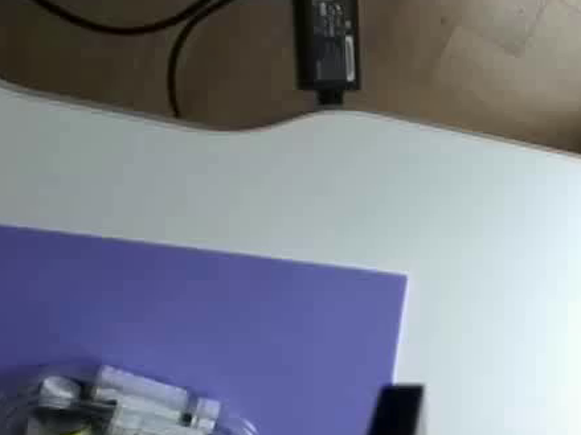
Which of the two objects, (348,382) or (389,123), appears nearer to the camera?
(389,123)

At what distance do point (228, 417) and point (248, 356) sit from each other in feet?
0.139

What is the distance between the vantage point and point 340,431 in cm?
65.1

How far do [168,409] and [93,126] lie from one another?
0.562ft

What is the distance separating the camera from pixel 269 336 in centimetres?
63.2

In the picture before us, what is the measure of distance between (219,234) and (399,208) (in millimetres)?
110

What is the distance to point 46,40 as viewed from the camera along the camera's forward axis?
1.498 meters

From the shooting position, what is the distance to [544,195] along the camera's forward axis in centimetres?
61.0

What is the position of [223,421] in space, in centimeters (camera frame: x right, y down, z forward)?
(-4.2, 13.0, 63.4)

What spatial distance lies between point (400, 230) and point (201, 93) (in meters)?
0.941

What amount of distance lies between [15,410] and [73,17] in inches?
37.19

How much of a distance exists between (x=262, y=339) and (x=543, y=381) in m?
0.192

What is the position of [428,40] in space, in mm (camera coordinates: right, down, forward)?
(220, -283, 1573)

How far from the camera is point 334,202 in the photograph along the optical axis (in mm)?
611

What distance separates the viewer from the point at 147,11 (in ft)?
4.885

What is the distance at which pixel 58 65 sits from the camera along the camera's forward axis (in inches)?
59.29

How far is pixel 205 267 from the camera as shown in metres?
0.620

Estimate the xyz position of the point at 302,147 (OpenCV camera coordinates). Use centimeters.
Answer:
(0.9, -4.2, 60.2)

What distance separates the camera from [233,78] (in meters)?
1.515
